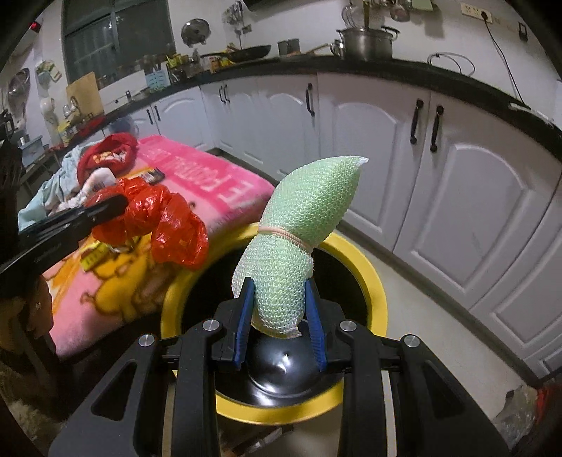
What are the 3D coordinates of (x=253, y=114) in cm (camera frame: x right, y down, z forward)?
(-13.3, -61.3, 101.3)

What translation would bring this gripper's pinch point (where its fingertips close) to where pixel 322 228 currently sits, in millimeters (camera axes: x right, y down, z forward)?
(26, -38, 0)

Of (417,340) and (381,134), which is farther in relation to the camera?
(381,134)

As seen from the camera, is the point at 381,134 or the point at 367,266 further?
the point at 381,134

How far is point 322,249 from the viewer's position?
302 millimetres

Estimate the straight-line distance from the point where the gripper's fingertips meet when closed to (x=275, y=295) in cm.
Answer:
2.1

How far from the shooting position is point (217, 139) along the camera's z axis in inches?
63.57

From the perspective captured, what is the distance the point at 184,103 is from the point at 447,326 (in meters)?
2.052

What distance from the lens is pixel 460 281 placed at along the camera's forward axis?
19.82 inches

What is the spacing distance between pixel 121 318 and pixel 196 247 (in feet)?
0.556

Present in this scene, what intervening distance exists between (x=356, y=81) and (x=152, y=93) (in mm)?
1827

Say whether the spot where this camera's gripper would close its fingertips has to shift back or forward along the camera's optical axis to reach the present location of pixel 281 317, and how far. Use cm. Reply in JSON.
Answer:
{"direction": "back", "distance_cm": 2.3}

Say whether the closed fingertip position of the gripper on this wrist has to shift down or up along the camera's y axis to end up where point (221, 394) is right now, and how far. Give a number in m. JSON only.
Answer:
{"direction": "down", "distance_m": 0.132}

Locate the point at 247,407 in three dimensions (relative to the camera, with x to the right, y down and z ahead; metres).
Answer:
(-0.029, 0.165, 0.150)

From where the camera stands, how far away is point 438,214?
49.6 cm

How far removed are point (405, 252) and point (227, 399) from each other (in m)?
0.730

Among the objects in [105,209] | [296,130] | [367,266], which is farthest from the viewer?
[296,130]

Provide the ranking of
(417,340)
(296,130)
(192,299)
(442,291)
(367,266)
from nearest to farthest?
(417,340) → (367,266) → (192,299) → (442,291) → (296,130)

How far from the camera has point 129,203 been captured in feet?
0.518

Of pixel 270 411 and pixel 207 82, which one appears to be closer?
pixel 270 411

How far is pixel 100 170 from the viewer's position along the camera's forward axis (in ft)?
0.991

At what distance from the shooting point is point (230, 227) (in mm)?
306

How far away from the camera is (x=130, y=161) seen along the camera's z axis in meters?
0.519

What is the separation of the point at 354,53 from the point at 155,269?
103.1 cm

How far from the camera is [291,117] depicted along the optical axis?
2.656 feet

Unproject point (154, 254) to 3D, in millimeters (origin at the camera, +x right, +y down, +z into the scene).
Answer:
(-100, 19, 152)

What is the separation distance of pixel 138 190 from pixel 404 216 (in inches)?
27.57
